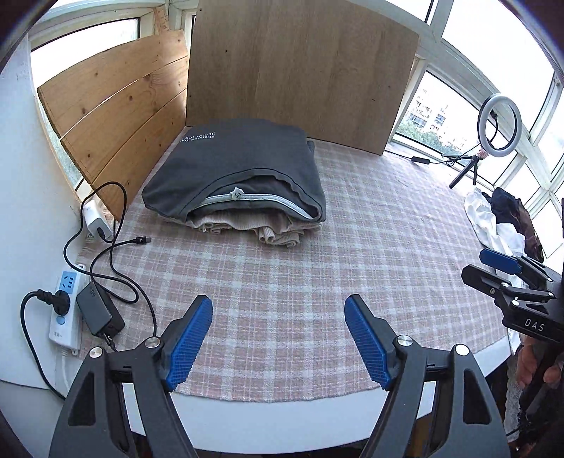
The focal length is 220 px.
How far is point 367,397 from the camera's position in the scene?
20.1 cm

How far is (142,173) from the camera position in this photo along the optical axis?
1.045ft

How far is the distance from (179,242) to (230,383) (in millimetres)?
195

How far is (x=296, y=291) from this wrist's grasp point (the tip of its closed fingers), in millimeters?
146

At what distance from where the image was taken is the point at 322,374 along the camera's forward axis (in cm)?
21.5

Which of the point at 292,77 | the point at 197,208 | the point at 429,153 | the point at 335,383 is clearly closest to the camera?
the point at 335,383

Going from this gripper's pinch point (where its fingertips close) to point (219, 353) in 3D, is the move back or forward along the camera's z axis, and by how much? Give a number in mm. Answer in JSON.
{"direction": "forward", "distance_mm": 81}

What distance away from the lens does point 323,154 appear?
18.05 inches

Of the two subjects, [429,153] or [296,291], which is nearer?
[296,291]

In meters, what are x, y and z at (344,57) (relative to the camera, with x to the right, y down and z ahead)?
(0.144, -0.402, 0.339)

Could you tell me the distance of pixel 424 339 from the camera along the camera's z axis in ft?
0.832

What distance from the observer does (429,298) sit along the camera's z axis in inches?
11.63

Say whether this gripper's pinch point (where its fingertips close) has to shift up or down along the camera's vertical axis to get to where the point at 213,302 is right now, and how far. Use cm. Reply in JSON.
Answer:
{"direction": "down", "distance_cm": 4.2}

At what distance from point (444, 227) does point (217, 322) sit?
51.6 cm

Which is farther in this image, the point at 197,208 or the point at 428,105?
the point at 428,105

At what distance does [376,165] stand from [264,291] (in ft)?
1.396

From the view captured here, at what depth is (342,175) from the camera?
0.426 m

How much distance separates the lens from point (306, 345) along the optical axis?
0.764 ft

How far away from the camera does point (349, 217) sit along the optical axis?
36.0 centimetres

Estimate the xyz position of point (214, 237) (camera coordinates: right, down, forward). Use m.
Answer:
(-0.092, -0.001, 0.293)

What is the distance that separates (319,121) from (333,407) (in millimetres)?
554

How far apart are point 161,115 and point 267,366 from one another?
1.545ft

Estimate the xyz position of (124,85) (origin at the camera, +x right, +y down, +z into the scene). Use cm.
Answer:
(-25.4, -25.1, 21.5)

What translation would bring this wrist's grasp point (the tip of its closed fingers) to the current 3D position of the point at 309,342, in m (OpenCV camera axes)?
(0.035, 0.091, 0.105)

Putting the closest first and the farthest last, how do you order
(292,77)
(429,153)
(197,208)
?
1. (197,208)
2. (292,77)
3. (429,153)

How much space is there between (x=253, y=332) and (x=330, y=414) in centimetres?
14.0

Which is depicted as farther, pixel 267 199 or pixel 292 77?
pixel 292 77
